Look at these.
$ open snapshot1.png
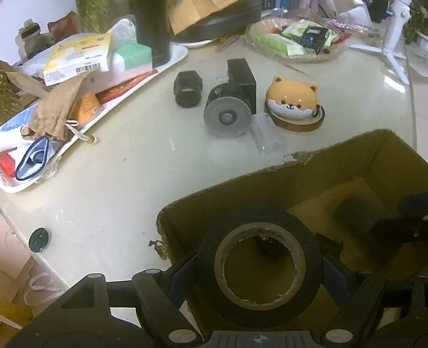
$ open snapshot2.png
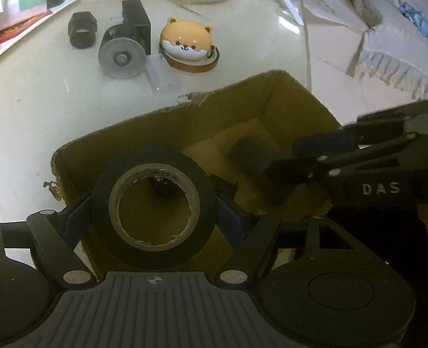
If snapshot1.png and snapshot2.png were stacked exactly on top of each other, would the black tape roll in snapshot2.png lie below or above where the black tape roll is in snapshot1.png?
above
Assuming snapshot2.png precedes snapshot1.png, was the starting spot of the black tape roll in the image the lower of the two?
no
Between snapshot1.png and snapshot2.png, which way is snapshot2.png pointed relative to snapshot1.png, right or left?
right
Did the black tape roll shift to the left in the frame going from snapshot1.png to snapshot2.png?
yes
